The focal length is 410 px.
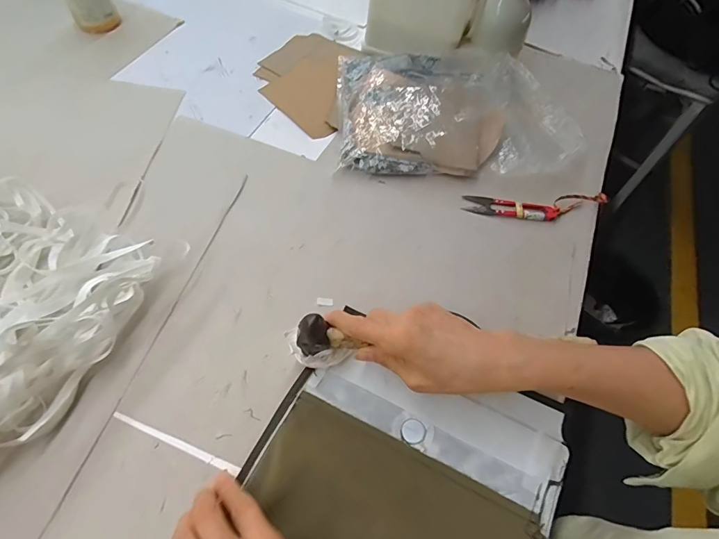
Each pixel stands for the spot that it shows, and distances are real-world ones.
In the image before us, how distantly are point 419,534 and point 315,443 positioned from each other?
10.6 cm

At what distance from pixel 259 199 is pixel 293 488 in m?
0.325

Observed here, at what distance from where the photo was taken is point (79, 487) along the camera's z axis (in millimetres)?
334

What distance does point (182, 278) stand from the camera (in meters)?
0.432

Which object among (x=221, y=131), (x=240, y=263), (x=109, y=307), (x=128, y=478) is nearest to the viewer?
(x=128, y=478)

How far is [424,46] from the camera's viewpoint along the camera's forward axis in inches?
25.20

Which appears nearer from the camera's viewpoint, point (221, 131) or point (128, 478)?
point (128, 478)

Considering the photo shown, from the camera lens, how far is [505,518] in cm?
32.8

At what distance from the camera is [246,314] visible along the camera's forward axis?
1.389ft

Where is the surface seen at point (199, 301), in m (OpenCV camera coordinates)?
(-0.166, 0.033, 0.425)

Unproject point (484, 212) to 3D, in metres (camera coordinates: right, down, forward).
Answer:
(0.159, -0.072, 0.523)

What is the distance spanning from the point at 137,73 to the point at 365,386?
57.6cm

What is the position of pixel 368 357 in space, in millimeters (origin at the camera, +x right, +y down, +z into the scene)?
(8, 77, 362)

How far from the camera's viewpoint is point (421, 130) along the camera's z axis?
1.806 feet

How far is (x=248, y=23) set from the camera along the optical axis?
717mm

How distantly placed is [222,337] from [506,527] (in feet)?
0.981

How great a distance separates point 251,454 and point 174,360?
0.390 ft

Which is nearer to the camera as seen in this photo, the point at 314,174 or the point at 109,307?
the point at 109,307

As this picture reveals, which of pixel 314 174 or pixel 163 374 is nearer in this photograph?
pixel 163 374

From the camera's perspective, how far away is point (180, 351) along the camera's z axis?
1.307 feet

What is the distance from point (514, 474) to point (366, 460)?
125 mm

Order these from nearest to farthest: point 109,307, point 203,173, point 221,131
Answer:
1. point 109,307
2. point 203,173
3. point 221,131

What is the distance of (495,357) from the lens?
0.315m
